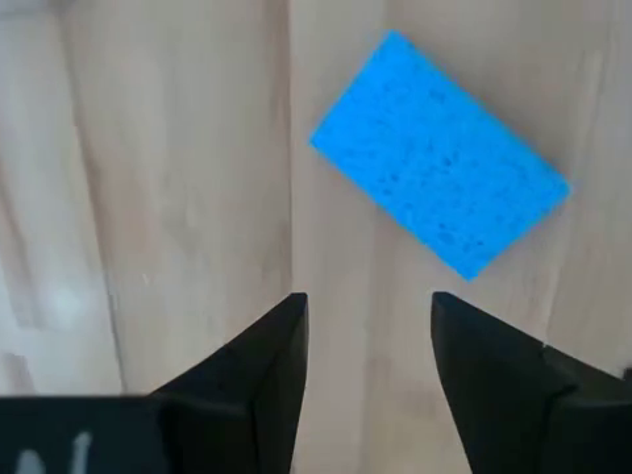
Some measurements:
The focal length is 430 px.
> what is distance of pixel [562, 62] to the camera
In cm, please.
18
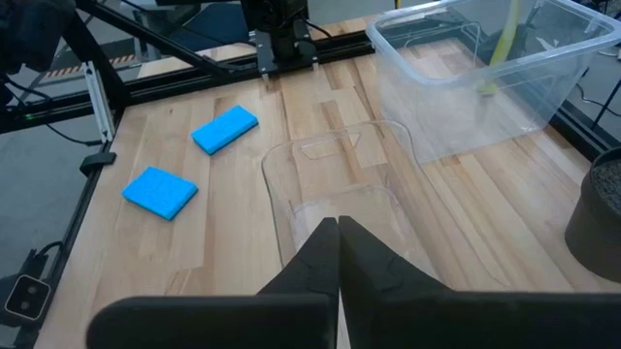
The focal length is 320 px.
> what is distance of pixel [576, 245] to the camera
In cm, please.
33
